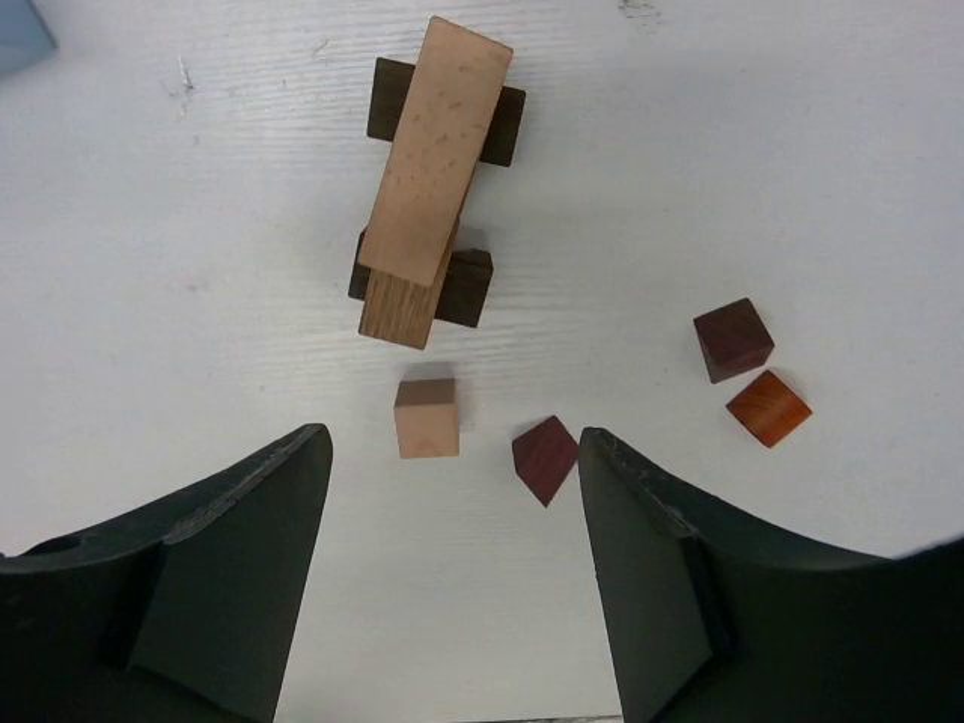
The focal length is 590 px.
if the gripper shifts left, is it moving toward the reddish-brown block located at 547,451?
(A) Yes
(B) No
B
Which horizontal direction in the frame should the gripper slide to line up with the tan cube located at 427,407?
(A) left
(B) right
A
